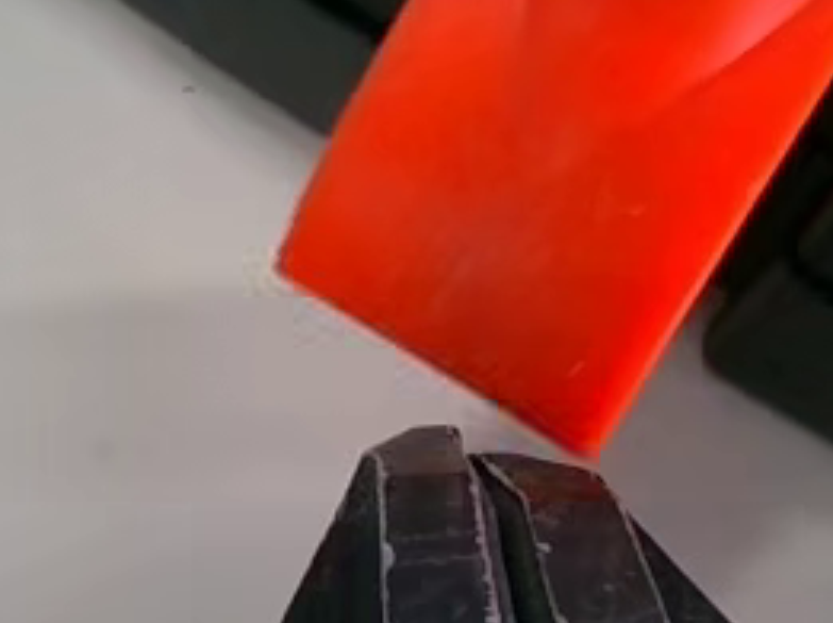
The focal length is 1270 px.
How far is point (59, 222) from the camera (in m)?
0.131
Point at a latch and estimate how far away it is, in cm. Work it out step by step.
Pixel: (572, 132)
Edge pixels: (396, 22), (739, 232)
Apparent size = √((739 - 396)² + (232 - 22)²) = 402 px
Actual size ≈ 2.6 cm
Distance from the camera = focal length · actual size / apparent size = 1270 · 2.6 / 402 = 8.2 cm
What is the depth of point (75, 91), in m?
0.137
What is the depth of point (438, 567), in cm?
8.3
